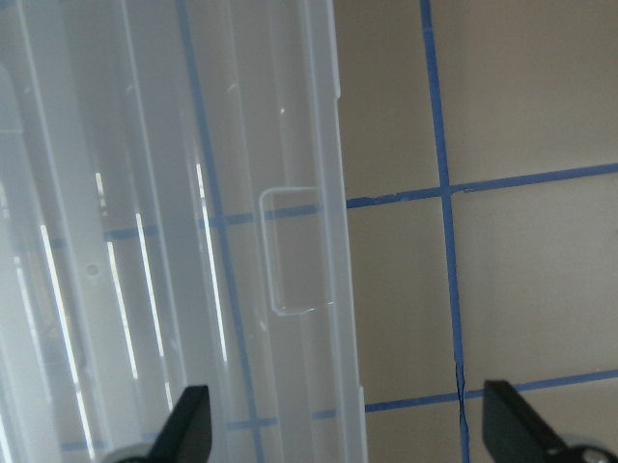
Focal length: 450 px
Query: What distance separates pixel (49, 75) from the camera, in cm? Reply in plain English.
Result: Relative to the camera, pixel (49, 75) sits at a depth of 43.9cm.
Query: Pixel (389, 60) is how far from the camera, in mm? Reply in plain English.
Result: Pixel (389, 60) sits 443mm from the camera.
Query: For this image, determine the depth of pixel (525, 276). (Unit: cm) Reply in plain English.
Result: The distance from the camera to pixel (525, 276) is 48.9cm.
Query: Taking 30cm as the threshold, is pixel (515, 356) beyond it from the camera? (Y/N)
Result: Y
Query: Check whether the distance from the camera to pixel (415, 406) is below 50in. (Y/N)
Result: Y
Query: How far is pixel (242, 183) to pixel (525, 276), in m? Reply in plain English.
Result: As the crow flies, pixel (242, 183) to pixel (525, 276) is 0.321m.
